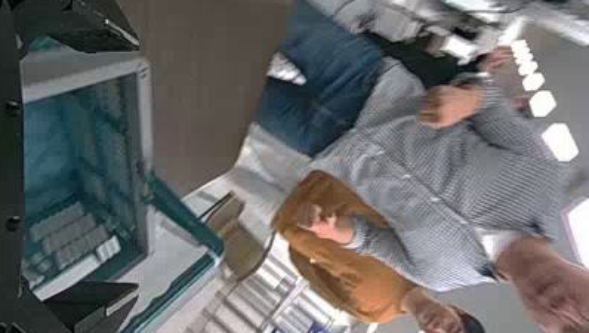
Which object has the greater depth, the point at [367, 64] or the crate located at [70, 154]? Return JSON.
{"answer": "point at [367, 64]"}

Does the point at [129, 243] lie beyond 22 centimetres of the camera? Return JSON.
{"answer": true}

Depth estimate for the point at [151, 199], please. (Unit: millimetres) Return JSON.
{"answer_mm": 343}

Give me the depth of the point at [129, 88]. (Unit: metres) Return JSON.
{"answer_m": 0.27}

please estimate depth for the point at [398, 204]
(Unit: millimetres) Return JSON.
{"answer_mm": 858}

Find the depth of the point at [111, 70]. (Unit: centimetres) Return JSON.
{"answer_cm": 24}

